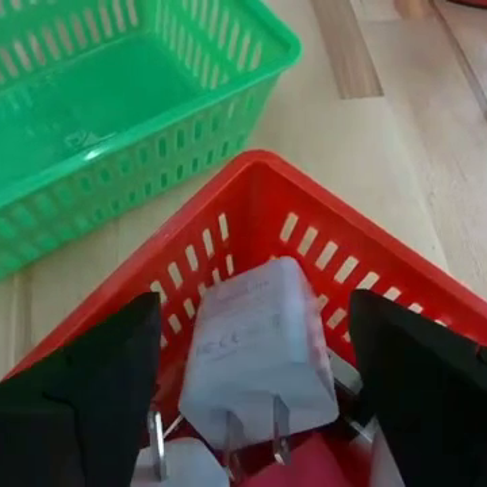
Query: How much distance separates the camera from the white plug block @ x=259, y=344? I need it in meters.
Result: About 0.118m.
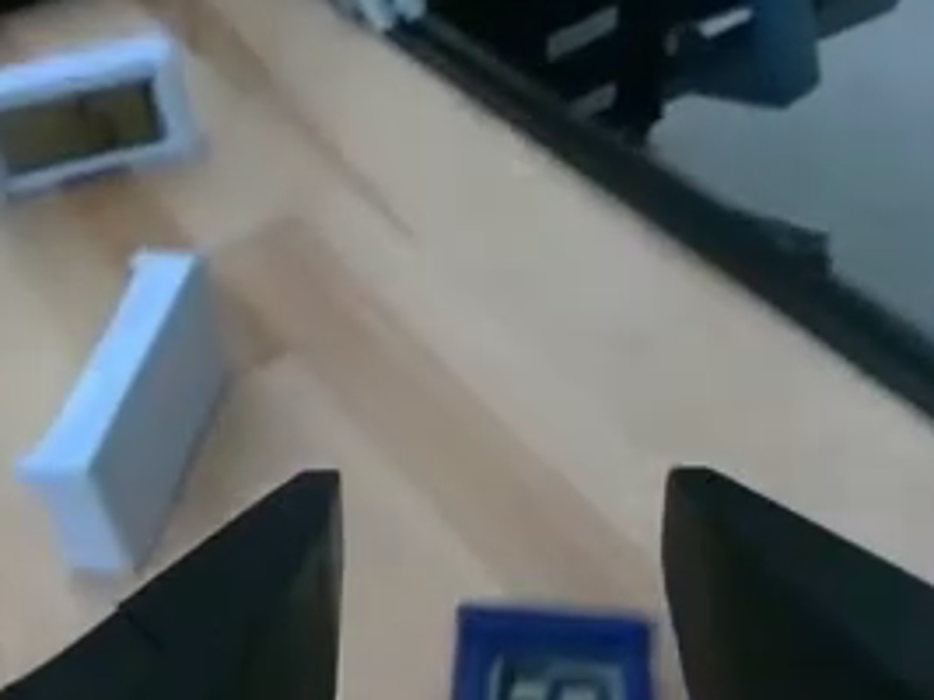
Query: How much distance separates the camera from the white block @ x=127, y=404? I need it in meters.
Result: About 0.219m.
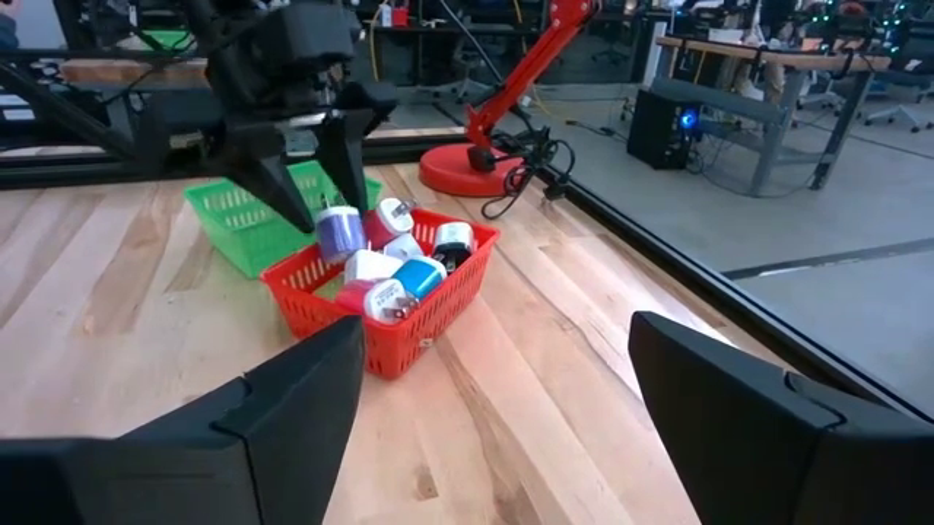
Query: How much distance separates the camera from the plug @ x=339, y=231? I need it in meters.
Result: About 0.337m.
